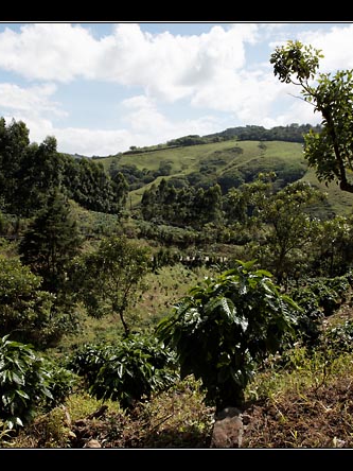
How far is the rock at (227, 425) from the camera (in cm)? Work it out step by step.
Edge pixels: (227, 407), (227, 448)
True span: about 29.0 cm
Span in the image = 448 - 407 = 41 px
Focal length: about 360 px
Depth = focal length * true span / span in the image = 360 * 29.0 / 41 = 254.6 cm
